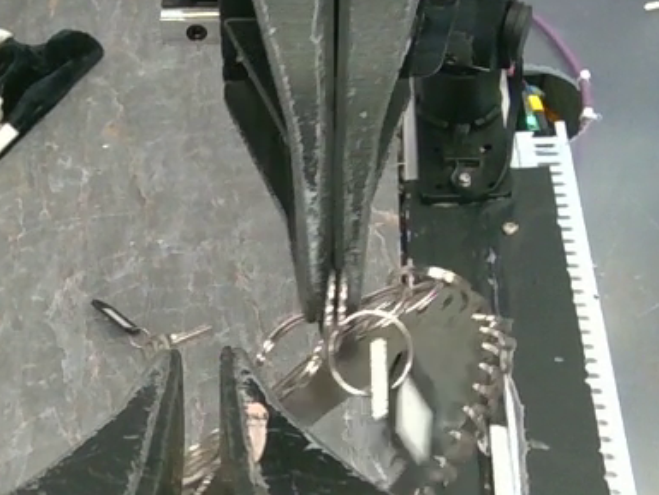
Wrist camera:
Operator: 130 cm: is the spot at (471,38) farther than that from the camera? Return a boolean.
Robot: False
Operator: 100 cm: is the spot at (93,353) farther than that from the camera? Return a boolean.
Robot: False
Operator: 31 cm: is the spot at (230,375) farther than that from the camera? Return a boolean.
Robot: False
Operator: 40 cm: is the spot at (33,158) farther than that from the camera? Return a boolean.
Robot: True
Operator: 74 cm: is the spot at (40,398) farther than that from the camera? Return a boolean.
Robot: False
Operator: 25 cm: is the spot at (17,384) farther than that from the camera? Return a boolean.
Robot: True
